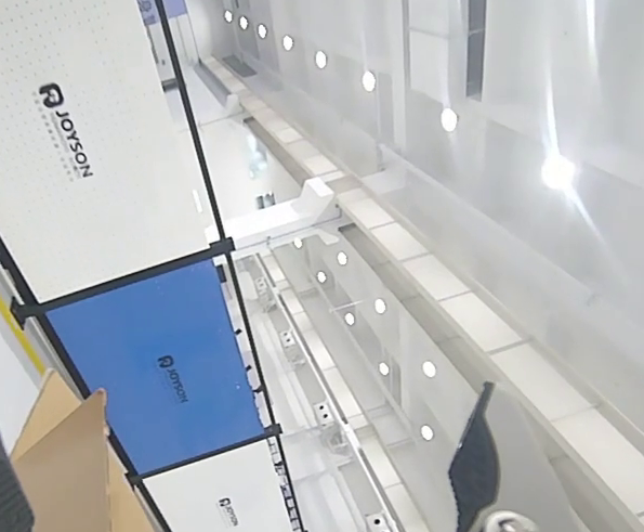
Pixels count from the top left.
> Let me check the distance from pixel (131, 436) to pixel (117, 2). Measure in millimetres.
Approximately 2389 mm.
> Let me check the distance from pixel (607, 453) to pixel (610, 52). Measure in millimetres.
Approximately 5952 mm.
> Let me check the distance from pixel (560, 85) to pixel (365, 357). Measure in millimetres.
Approximately 6953 mm.
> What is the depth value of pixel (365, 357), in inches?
I'd estimate 527.5 in.
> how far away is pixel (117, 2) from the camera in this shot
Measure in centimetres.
Estimated at 209.0 cm.
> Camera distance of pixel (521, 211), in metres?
Looks like 10.615 m.
